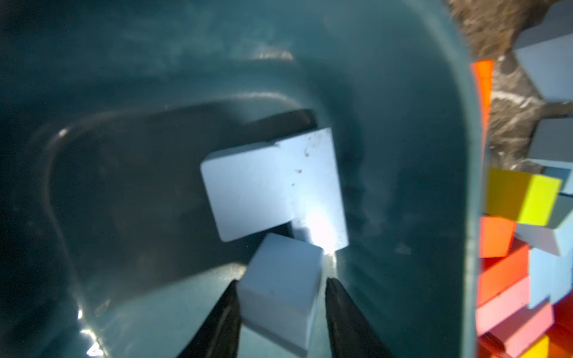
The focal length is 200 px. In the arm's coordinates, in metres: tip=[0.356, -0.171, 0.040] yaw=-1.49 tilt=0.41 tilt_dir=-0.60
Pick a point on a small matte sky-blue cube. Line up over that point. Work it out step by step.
Small matte sky-blue cube: at (279, 288)
Going straight down, the gripper lands at: (281, 287)
Error right in the image: about -0.005 m
Error up in the image: about 0.012 m
Image right, in the arm's axes = (cos(yaw), sin(yaw)) = (cos(-1.49), sin(-1.49)) = (0.081, -0.997)
Image up, in the arm's axes = (-sin(yaw), cos(yaw)) = (0.997, 0.081)
Move = error right * image right + error up * image up = -0.005 * (0.081, -0.997) + 0.012 * (0.997, 0.081) = (0.012, 0.006) m
Target = tip + move = (0.356, -0.171) + (0.012, 0.006) = (0.368, -0.165) m
Length of the move = sqrt(0.012^2 + 0.006^2) = 0.013 m
Lined up before the move (within 0.02 m)? 0.013 < 0.02, so yes
